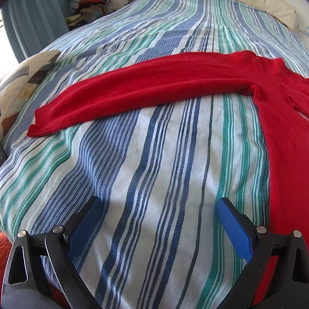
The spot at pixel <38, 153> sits 0.133 m from the camera.
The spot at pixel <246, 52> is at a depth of 0.194 m.
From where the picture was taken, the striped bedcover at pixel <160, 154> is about 0.126 m away.
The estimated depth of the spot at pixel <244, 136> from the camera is 0.124 m.
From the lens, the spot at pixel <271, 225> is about 0.075 m away.
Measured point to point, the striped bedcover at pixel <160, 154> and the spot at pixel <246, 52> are 0.277 m apart.
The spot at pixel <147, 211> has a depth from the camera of 0.098 m.
